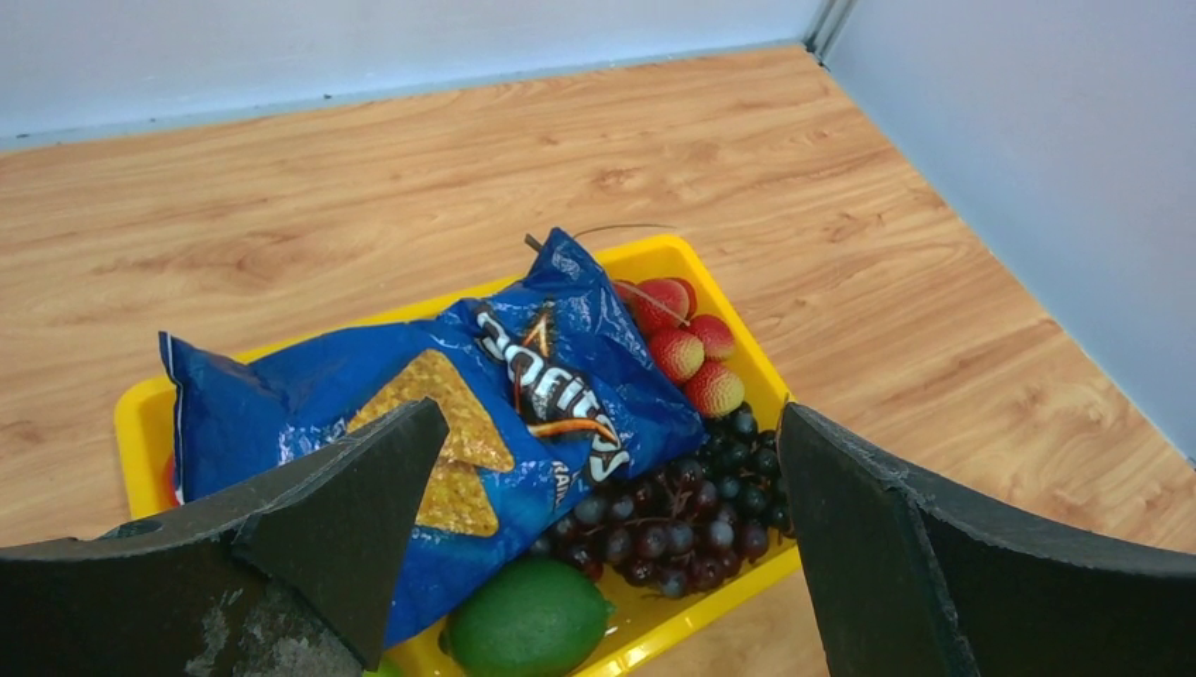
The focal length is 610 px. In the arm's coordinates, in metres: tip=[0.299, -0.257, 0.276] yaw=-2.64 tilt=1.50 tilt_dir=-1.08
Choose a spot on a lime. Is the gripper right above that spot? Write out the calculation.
Lime: at (529, 621)
Spot straight below the gripper: (526, 596)
Offset right in the picture ≈ 0.003 m
Offset up in the picture ≈ -0.012 m
Picture right, in the arm's axes = (cos(yaw), sin(yaw)) = (cos(-2.64), sin(-2.64)) = (-0.877, -0.481)
Picture up, in the arm's axes = (-sin(yaw), cos(yaw)) = (0.481, -0.877)
Move = offset right * picture right + offset up * picture up = 0.003 * (-0.877, -0.481) + (-0.012) * (0.481, -0.877) = (-0.008, 0.009) m
Goal = tip + move = (0.299, -0.257) + (-0.008, 0.009) = (0.291, -0.248) m
Length of the move = sqrt((-0.008)^2 + 0.009^2) = 0.012 m
Lined up (within 0.02 m)? 0.012 < 0.02, so yes
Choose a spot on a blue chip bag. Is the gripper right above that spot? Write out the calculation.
Blue chip bag: at (473, 402)
Spot straight below the gripper: (526, 596)
Offset right in the picture ≈ -0.038 m
Offset up in the picture ≈ 0.078 m
Picture right, in the arm's axes = (cos(yaw), sin(yaw)) = (cos(-2.64), sin(-2.64)) = (-0.877, -0.481)
Picture up, in the arm's axes = (-sin(yaw), cos(yaw)) = (0.481, -0.877)
Move = offset right * picture right + offset up * picture up = -0.038 * (-0.877, -0.481) + 0.078 * (0.481, -0.877) = (0.071, -0.050) m
Goal = tip + move = (0.299, -0.257) + (0.071, -0.050) = (0.370, -0.307) m
Length of the move = sqrt(0.071^2 + (-0.050)^2) = 0.087 m
Lined up (within 0.02 m)? 0.087 >= 0.02, so no
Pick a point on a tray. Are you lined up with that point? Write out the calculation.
Tray: at (133, 425)
Spot straight below the gripper: (526, 596)
Offset right in the picture ≈ -0.211 m
Offset up in the picture ≈ 0.071 m
Picture right, in the arm's axes = (cos(yaw), sin(yaw)) = (cos(-2.64), sin(-2.64)) = (-0.877, -0.481)
Picture up, in the arm's axes = (-sin(yaw), cos(yaw)) = (0.481, -0.877)
Move = offset right * picture right + offset up * picture up = -0.211 * (-0.877, -0.481) + 0.071 * (0.481, -0.877) = (0.219, 0.039) m
Goal = tip + move = (0.299, -0.257) + (0.219, 0.039) = (0.518, -0.218) m
Length of the move = sqrt(0.219^2 + 0.039^2) = 0.222 m
Lined up (within 0.02 m)? 0.222 >= 0.02, so no
